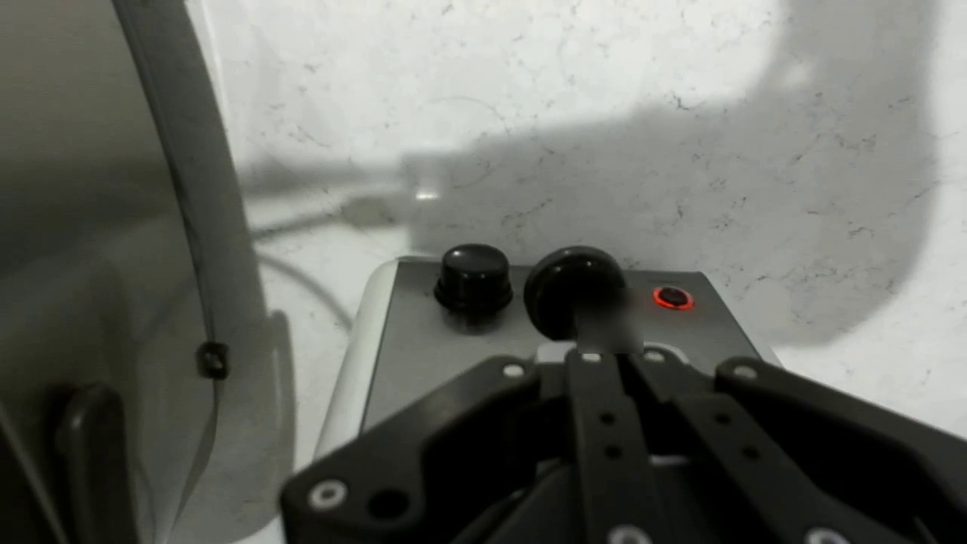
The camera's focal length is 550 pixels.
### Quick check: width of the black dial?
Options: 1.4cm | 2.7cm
2.7cm

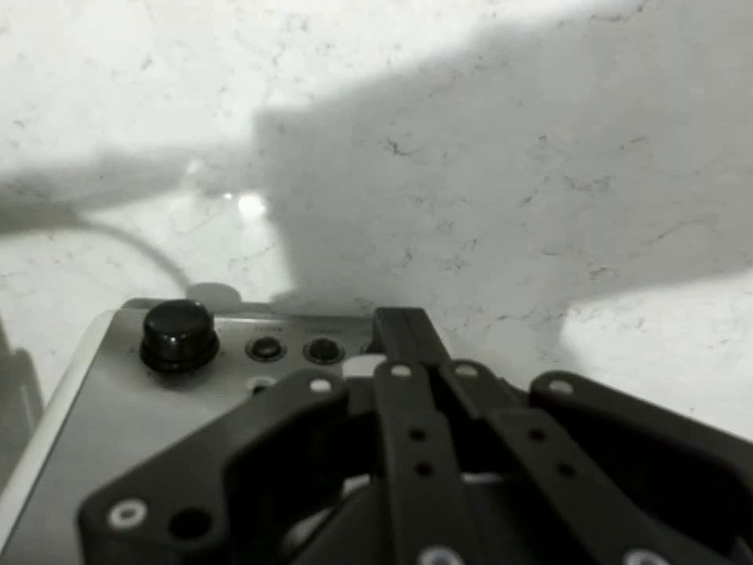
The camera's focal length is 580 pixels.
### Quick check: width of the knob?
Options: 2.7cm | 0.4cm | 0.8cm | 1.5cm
2.7cm

